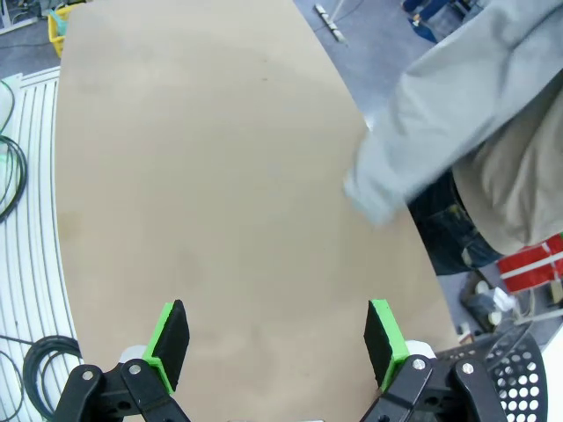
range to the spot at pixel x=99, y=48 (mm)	509
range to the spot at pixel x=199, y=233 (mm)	451
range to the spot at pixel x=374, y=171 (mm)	531
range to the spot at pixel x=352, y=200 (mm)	551
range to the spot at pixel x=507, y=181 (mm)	480
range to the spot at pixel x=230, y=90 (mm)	558
